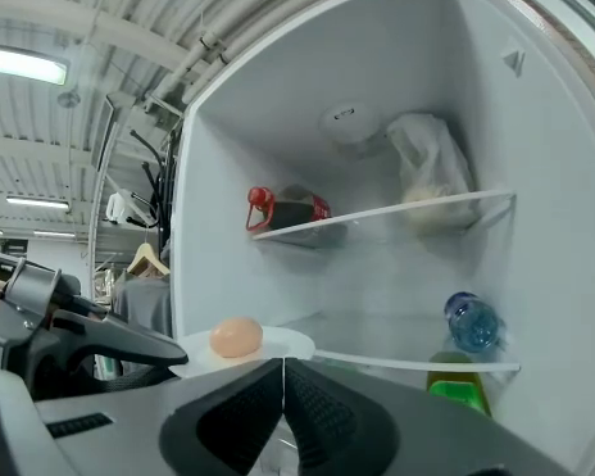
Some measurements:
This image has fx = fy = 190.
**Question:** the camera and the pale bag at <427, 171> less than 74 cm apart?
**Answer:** yes

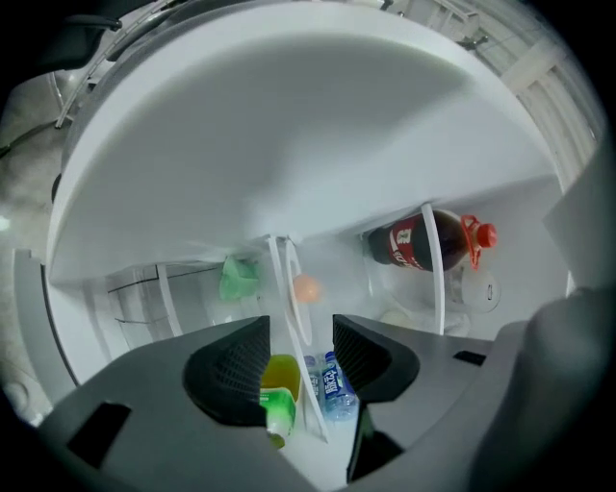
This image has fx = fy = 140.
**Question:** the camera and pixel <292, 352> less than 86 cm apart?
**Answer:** yes

